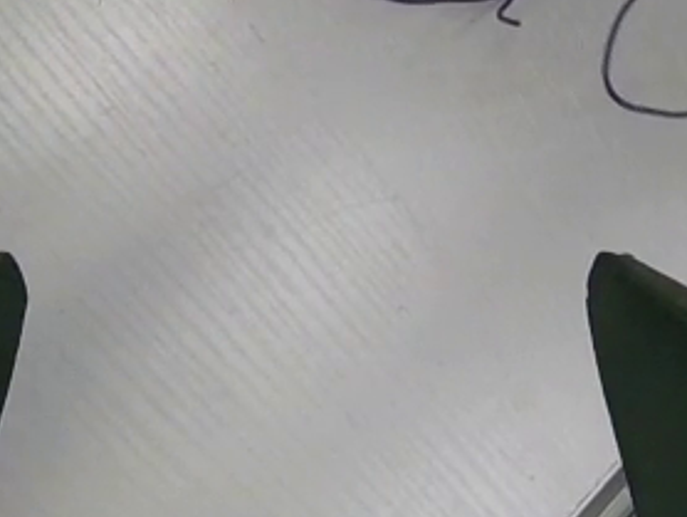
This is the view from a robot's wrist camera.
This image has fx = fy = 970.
1. At what distance from the camera does the surface at (255, 191) appear?
In this image, the depth of the surface at (255, 191) is roughly 0.287 m.
2. What's the length of the vector from the surface at (495, 347) to the surface at (512, 50)?
The distance of the surface at (495, 347) from the surface at (512, 50) is about 0.098 m.
3. Which sits closer to the camera, the surface at (18, 213) or the surface at (512, 50), in this frame?
Checking the surface at (18, 213) against the surface at (512, 50), the one with less depth is the surface at (18, 213).
